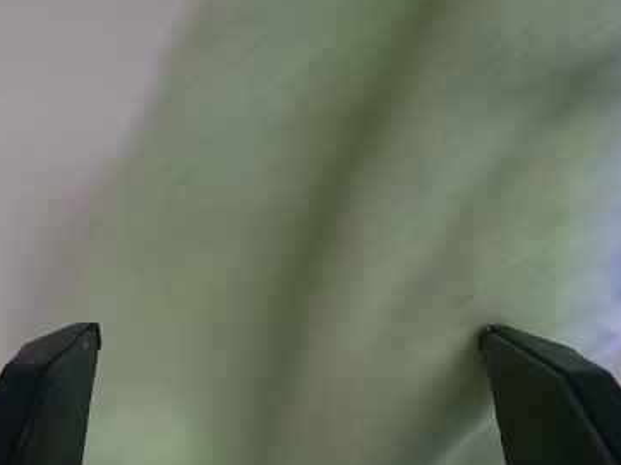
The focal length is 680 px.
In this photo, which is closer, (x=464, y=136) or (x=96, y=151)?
(x=464, y=136)

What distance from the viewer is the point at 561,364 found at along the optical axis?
10.2 cm

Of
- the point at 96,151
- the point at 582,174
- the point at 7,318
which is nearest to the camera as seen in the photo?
the point at 582,174

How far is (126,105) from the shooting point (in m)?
0.454

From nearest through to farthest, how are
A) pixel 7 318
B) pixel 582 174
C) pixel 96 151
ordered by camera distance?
pixel 582 174 → pixel 7 318 → pixel 96 151

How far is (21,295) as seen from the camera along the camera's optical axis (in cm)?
31.0

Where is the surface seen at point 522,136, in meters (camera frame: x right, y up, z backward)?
(0.038, 0.017, -0.131)

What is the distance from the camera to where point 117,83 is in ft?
1.540

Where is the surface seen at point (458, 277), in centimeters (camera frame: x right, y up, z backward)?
(2.7, -0.9, -13.0)

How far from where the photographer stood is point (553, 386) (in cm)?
10.0

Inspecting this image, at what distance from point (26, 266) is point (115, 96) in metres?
0.173

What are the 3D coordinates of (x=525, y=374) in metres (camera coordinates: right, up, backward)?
(0.033, -0.022, -0.108)

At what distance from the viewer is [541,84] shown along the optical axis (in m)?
0.130

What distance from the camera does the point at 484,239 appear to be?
0.130 meters

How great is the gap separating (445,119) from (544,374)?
0.053m

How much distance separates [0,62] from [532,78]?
399 mm

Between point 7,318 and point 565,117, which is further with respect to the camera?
point 7,318

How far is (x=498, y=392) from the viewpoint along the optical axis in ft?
0.386

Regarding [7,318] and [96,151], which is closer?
[7,318]

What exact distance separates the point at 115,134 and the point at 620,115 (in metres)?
0.352

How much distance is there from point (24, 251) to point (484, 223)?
0.266 m

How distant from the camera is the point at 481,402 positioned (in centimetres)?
12.9
